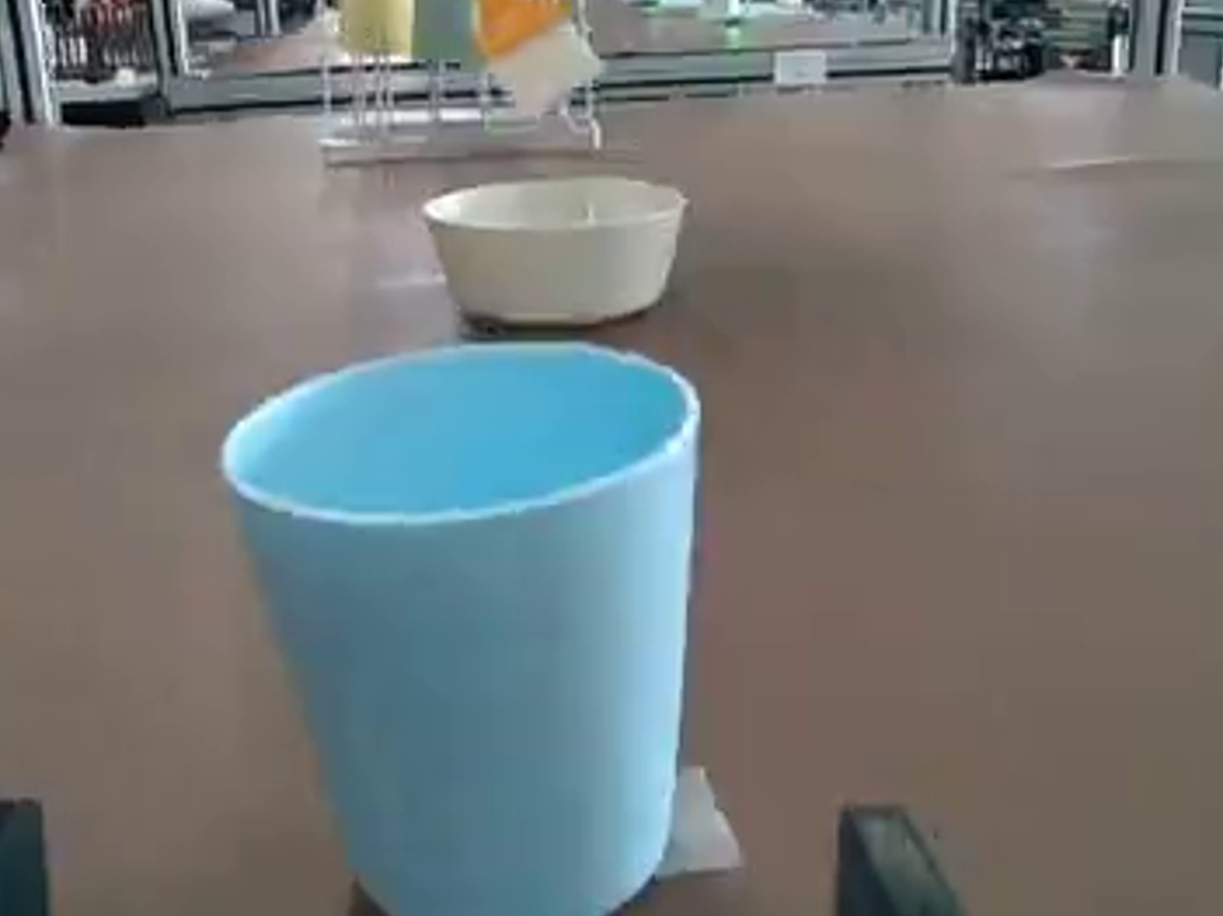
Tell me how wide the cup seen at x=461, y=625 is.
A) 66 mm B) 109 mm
A) 66 mm
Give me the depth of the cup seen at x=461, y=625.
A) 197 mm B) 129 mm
A) 197 mm
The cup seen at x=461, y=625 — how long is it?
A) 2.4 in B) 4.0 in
B) 4.0 in
